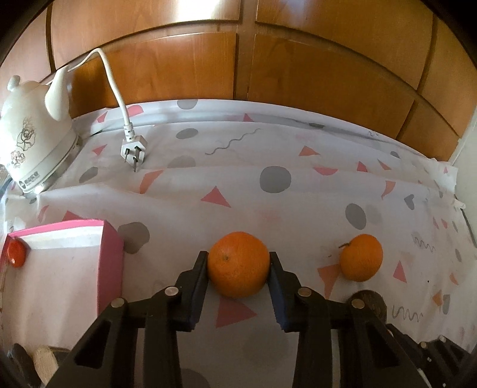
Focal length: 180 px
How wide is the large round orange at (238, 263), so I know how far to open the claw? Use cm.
3.6 cm.
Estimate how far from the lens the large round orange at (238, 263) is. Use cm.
9.4 cm.
